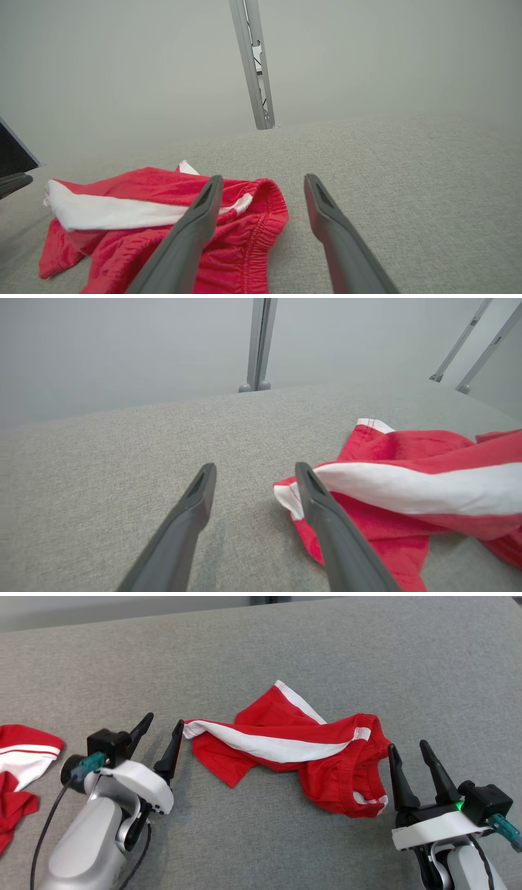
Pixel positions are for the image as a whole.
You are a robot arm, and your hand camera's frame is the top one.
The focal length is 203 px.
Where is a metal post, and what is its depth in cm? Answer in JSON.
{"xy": [252, 65], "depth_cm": 60.0}
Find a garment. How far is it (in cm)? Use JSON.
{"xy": [142, 212], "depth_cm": 15.4}
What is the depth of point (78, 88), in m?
0.662
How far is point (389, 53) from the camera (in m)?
0.556
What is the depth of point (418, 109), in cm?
63.1
